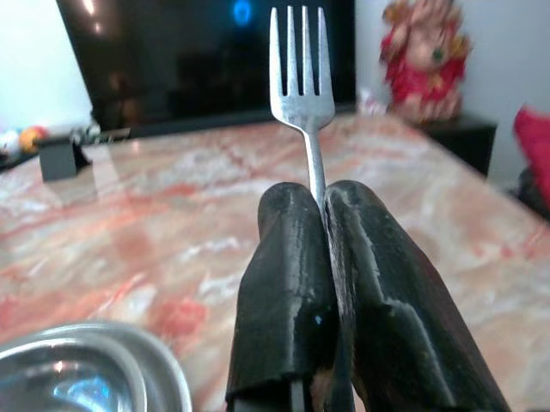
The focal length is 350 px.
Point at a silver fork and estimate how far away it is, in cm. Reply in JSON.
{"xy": [306, 112], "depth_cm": 12.2}
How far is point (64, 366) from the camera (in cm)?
19.7
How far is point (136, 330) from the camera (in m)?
0.230
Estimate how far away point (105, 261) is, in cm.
37.1
